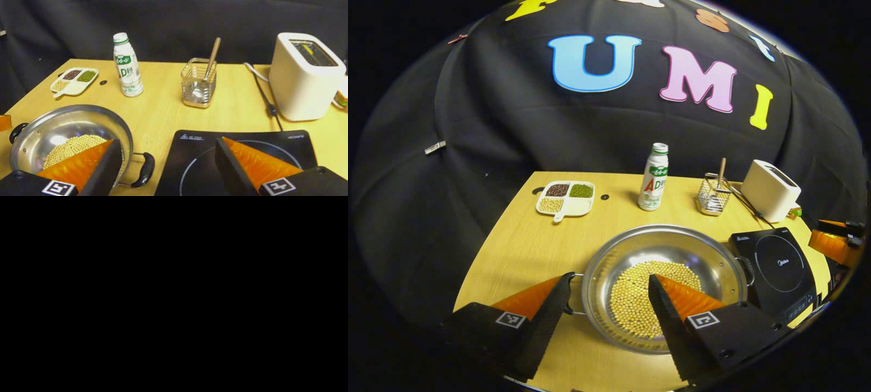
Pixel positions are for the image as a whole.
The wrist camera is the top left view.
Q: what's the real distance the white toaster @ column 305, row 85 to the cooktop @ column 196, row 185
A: 0.295 meters.
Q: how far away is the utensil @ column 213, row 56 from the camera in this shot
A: 0.489 meters.
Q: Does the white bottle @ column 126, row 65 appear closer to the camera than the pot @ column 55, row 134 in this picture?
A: No.
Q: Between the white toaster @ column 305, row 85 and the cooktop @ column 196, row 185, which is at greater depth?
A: The white toaster.
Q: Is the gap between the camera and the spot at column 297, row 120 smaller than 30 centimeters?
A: No.
